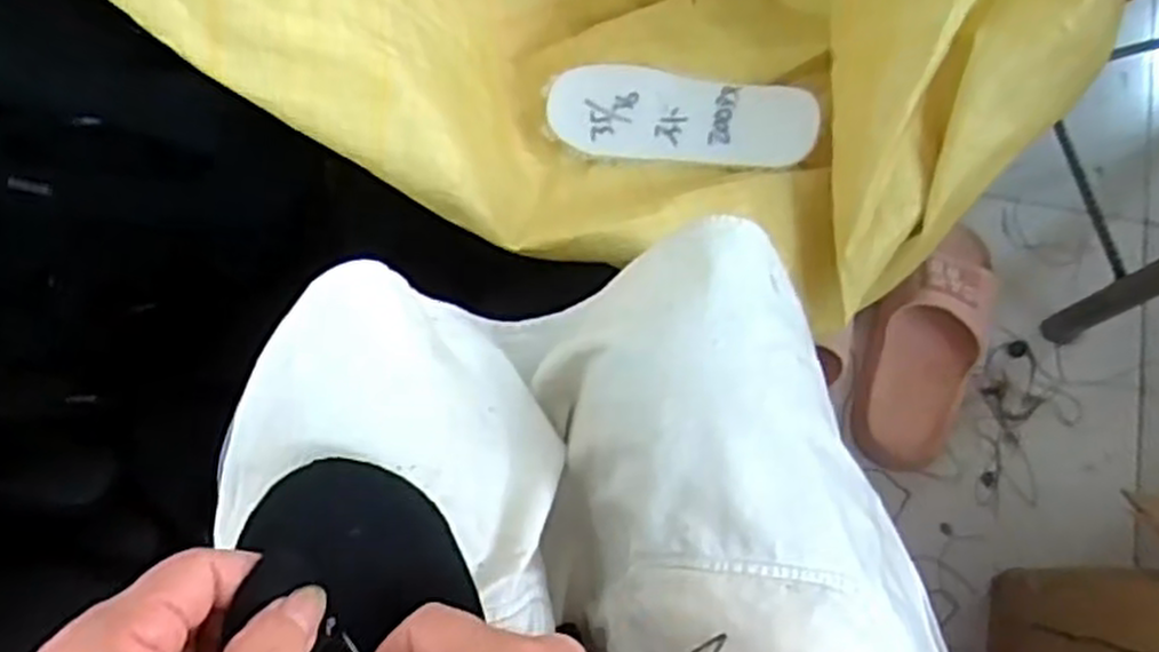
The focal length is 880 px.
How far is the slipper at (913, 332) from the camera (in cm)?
85.2
